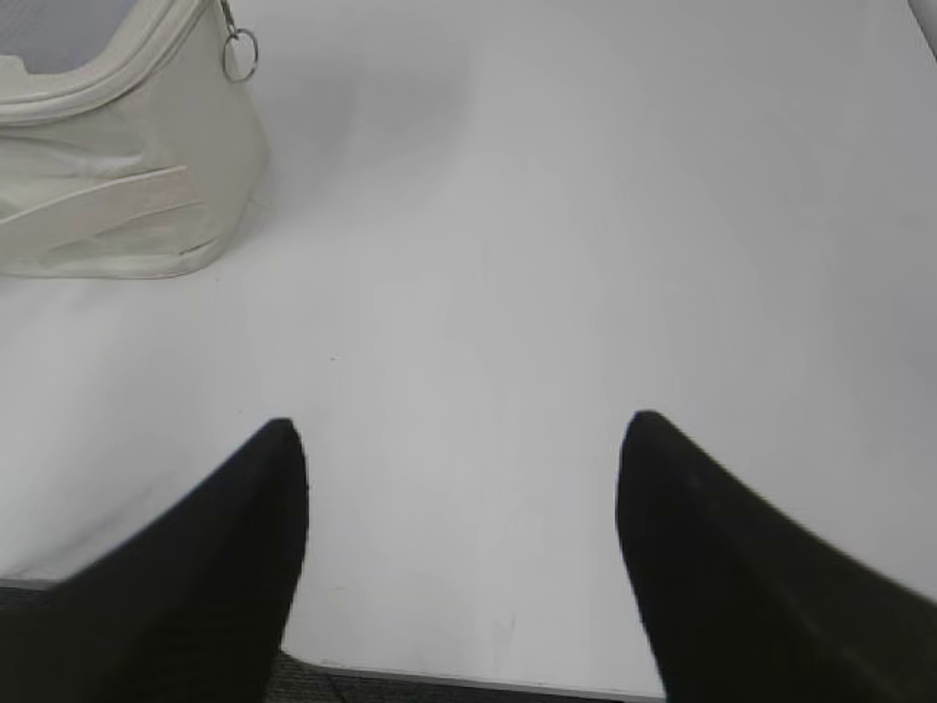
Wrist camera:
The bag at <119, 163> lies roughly 30 cm from the fingertips.
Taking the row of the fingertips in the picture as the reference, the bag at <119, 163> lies above it.
